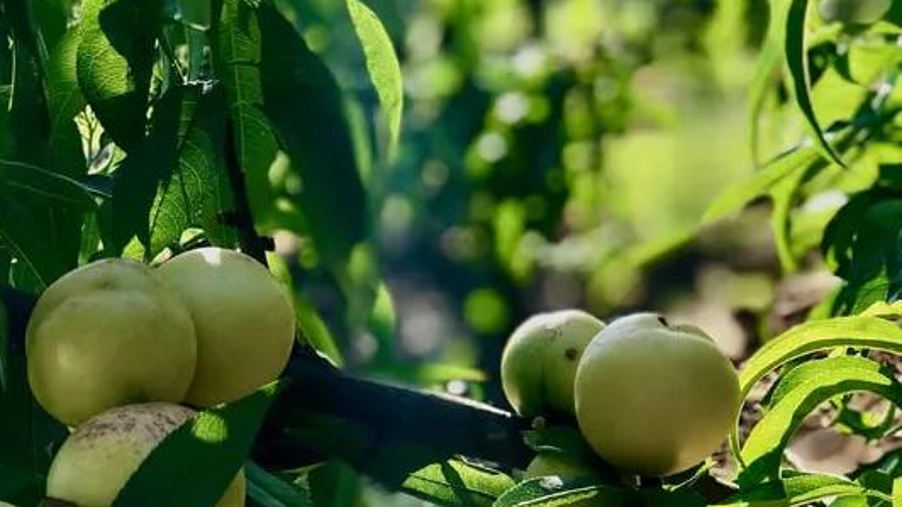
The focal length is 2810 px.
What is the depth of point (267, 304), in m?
1.001
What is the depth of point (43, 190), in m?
1.010
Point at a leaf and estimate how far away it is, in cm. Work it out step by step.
Position in the image: (312, 138)
Edge pixels: (265, 2), (346, 256)
Apparent size = sqrt((346 - 265)^2 + (256 - 2)^2) = 267 px
True size: about 8.0 cm
Distance from the camera = focal length * true size / apparent size = 2810 * 8.0 / 267 = 84.2 cm
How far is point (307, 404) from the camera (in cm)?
109.1
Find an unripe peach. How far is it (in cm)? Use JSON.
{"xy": [121, 458], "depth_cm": 93.1}
